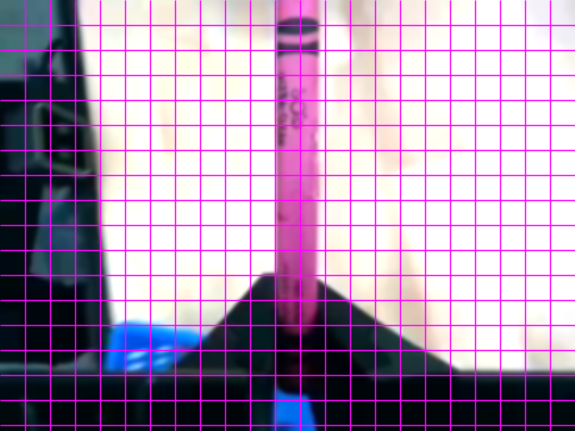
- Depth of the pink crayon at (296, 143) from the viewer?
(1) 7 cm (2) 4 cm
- 1
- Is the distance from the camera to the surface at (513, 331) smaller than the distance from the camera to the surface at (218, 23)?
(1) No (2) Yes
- 2
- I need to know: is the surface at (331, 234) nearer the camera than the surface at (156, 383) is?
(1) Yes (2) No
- 2
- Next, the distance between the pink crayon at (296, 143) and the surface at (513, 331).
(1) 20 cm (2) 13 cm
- 1
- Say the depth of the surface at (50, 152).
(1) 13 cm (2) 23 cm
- 2
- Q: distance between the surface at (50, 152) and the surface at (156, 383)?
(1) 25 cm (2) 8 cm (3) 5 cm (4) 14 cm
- 1
